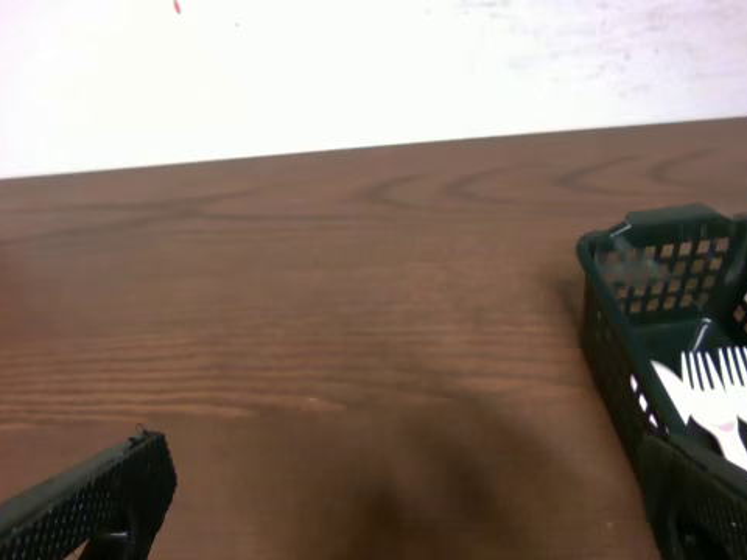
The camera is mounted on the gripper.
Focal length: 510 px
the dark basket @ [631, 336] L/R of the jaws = right
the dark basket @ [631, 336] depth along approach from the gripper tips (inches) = 5.8
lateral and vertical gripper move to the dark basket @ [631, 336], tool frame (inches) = right 4.7, then down 2.6
